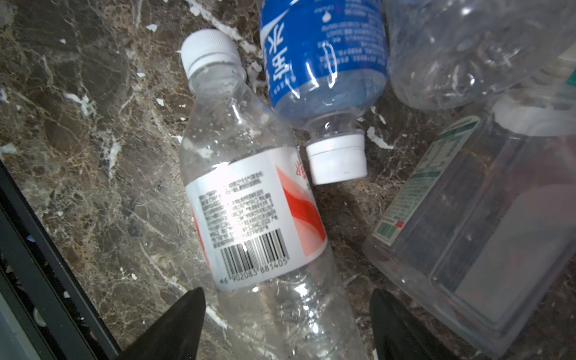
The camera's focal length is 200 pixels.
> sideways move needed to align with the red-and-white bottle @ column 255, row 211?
Approximately 1.1 centimeters left.
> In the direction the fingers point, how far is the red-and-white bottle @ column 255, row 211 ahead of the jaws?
I'd say 1.0 centimeters.
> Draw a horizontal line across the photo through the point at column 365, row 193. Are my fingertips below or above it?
In the photo, the fingertips are below the point at column 365, row 193.
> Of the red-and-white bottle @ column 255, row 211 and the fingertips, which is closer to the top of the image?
The red-and-white bottle @ column 255, row 211 is nearer the top of the image than the fingertips.
